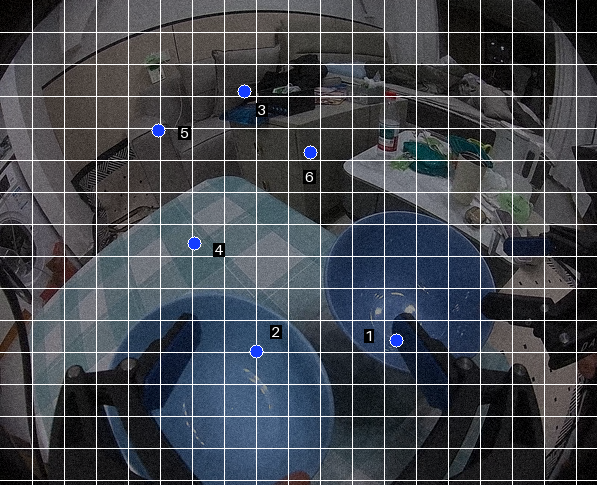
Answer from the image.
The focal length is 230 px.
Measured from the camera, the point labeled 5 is 72.0 cm away.
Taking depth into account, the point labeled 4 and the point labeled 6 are 42.7 cm apart.
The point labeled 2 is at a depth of 17.1 cm.
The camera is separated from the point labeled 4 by 33.4 cm.
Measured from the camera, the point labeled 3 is 107.6 cm away.
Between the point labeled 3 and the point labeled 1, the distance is 141.2 cm.
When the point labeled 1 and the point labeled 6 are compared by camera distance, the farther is the point labeled 6.
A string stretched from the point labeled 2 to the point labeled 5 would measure 95.1 cm.
